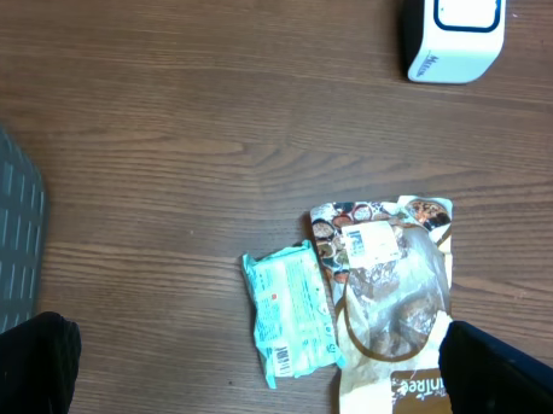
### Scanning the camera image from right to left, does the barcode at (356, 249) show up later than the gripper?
No.

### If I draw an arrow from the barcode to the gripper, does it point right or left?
Left.

